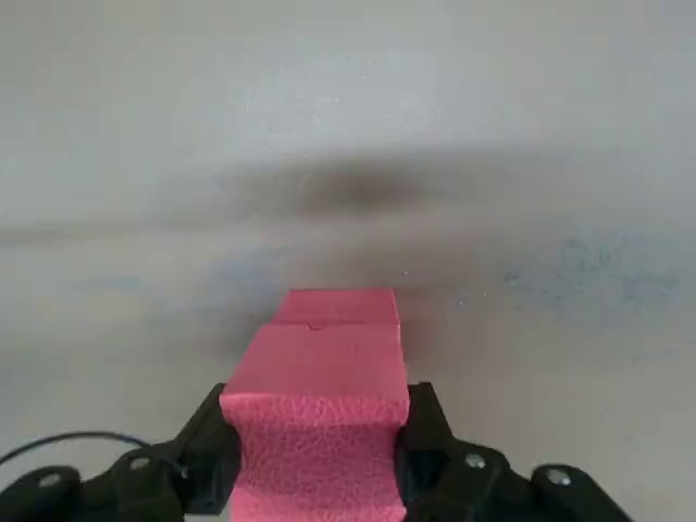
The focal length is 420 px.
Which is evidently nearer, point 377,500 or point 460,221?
point 377,500

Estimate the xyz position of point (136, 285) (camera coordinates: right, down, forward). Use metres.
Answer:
(-0.129, 0.012, 0.252)

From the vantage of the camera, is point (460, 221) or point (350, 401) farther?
point (460, 221)

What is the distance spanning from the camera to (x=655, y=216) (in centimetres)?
23.7

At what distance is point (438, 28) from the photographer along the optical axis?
0.21 m

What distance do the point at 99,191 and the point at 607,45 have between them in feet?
0.93

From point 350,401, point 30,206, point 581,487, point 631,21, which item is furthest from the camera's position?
point 30,206

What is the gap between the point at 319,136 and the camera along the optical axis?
22.8 centimetres

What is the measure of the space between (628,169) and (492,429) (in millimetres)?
178

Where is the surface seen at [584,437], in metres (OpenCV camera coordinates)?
(0.154, 0.114, 0.276)

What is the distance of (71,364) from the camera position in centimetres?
26.6

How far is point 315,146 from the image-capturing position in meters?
0.23

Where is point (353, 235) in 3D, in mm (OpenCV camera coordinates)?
(1, -17, 242)

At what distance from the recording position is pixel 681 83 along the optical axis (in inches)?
8.60

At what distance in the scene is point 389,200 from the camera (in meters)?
0.24

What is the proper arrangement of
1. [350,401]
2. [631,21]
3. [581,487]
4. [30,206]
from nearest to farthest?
1. [581,487]
2. [350,401]
3. [631,21]
4. [30,206]

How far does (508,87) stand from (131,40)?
199mm

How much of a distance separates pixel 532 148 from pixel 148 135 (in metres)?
0.21

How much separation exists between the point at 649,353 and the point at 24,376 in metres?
0.40

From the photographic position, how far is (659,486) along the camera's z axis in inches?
11.27

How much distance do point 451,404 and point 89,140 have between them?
0.27m

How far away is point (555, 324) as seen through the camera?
10.04 inches
